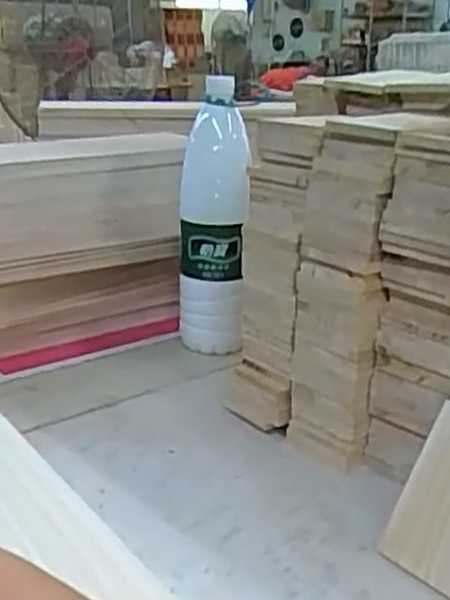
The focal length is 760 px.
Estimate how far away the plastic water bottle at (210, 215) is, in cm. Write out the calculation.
Opposite edges: (215, 76), (213, 355)
Actual size ≈ 33.7 cm
Size in the image = √((215 - 213)² + (355 - 76)²) = 279 px
Depth = focal length × actual size / size in the image = 760 × 33.7 / 279 = 91.8 cm
